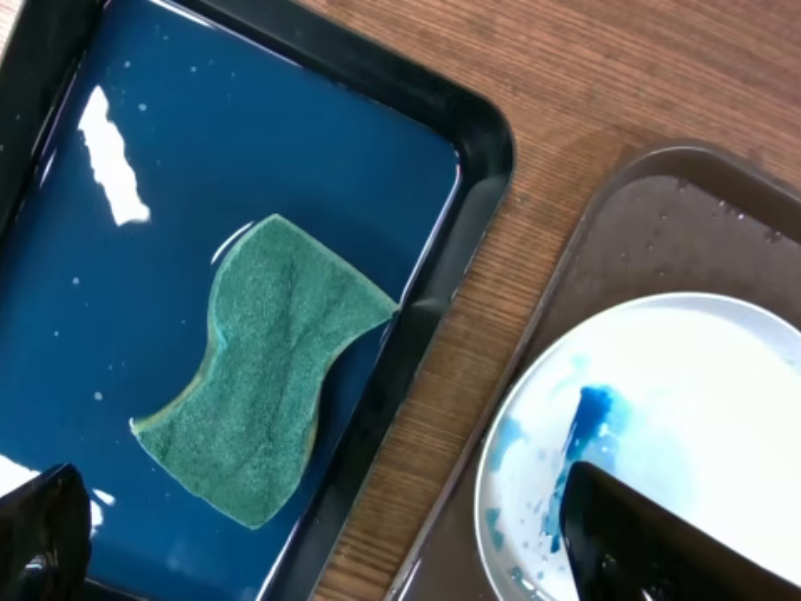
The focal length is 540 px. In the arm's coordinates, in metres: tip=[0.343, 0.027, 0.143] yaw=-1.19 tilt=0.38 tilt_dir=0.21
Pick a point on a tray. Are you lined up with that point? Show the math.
Tray: pixel (695, 226)
Where the gripper would land: (303, 360)
Offset right in the picture ≈ 0.186 m
Offset up in the picture ≈ 0.059 m
Picture right, in the arm's axes = (cos(yaw), sin(yaw)) = (cos(-1.19), sin(-1.19)) = (0.372, -0.928)
Picture up, in the arm's axes = (-sin(yaw), cos(yaw)) = (0.928, 0.372)
Move = offset right * picture right + offset up * picture up = 0.186 * (0.372, -0.928) + 0.059 * (0.928, 0.372) = (0.124, -0.151) m
Goal = tip + move = (0.343, 0.027) + (0.124, -0.151) = (0.467, -0.124) m
Length of the move = sqrt(0.124^2 + (-0.151)^2) = 0.195 m
Lined up (within 0.02 m)? 0.195 >= 0.02, so no
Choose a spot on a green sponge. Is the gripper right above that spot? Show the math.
Green sponge: pixel (294, 306)
Where the gripper would land: (303, 360)
Offset right in the picture ≈ -0.004 m
Offset up in the picture ≈ 0.022 m
Picture right, in the arm's axes = (cos(yaw), sin(yaw)) = (cos(-1.19), sin(-1.19)) = (0.372, -0.928)
Picture up, in the arm's axes = (-sin(yaw), cos(yaw)) = (0.928, 0.372)
Move = offset right * picture right + offset up * picture up = -0.004 * (0.372, -0.928) + 0.022 * (0.928, 0.372) = (0.019, 0.012) m
Goal = tip + move = (0.343, 0.027) + (0.019, 0.012) = (0.362, 0.039) m
Length of the move = sqrt(0.019^2 + 0.012^2) = 0.022 m
Lined up (within 0.02 m)? 0.022 >= 0.02, so no
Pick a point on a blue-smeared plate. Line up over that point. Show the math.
Blue-smeared plate: pixel (683, 393)
Where the gripper would land: (303, 360)
Offset right in the picture ≈ 0.184 m
Offset up in the picture ≈ -0.021 m
Picture right, in the arm's axes = (cos(yaw), sin(yaw)) = (cos(-1.19), sin(-1.19)) = (0.372, -0.928)
Picture up, in the arm's axes = (-sin(yaw), cos(yaw)) = (0.928, 0.372)
Move = offset right * picture right + offset up * picture up = 0.184 * (0.372, -0.928) + (-0.021) * (0.928, 0.372) = (0.049, -0.179) m
Goal = tip + move = (0.343, 0.027) + (0.049, -0.179) = (0.392, -0.152) m
Length of the move = sqrt(0.049^2 + (-0.179)^2) = 0.186 m
Lined up before the move (within 0.02 m)? 0.186 >= 0.02, so no
